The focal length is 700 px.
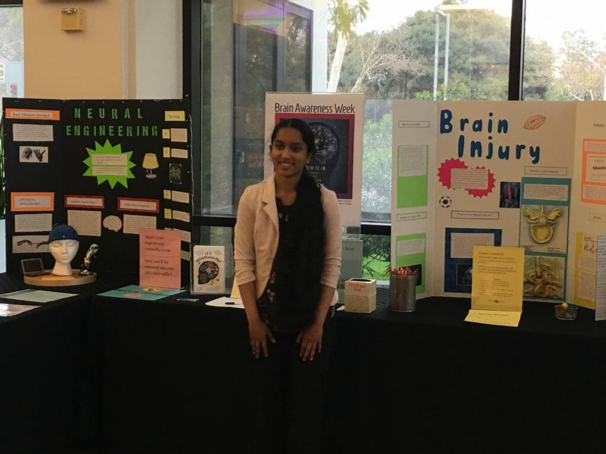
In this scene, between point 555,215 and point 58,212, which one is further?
point 58,212

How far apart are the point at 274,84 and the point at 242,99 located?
7.8 inches

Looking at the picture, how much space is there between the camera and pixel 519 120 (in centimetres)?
290

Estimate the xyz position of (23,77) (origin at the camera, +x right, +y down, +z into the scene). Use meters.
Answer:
(-1.55, -0.83, 3.88)

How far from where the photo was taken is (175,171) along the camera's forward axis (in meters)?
3.31

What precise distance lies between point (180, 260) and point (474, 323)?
1.37m

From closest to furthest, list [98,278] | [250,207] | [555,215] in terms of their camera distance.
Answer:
1. [250,207]
2. [555,215]
3. [98,278]

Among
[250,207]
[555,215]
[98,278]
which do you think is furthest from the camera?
[98,278]

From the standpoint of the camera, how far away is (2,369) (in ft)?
8.31

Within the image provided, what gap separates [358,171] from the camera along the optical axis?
2961mm

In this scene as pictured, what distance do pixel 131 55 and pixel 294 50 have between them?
858mm

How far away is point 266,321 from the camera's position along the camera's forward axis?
239 centimetres

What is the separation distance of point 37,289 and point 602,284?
2.38 meters

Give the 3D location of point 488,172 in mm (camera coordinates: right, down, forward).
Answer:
(781, -231, 2941)

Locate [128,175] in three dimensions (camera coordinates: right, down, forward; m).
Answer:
(-0.85, -0.25, 3.41)

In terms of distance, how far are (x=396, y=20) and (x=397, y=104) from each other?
0.86 m

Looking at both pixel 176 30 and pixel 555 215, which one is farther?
pixel 176 30

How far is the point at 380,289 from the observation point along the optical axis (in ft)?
10.5

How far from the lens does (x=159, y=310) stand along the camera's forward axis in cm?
288

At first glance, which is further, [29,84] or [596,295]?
[29,84]

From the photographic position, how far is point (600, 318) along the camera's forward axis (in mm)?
2637

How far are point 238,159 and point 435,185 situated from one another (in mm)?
1309

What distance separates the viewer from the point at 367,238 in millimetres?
3602
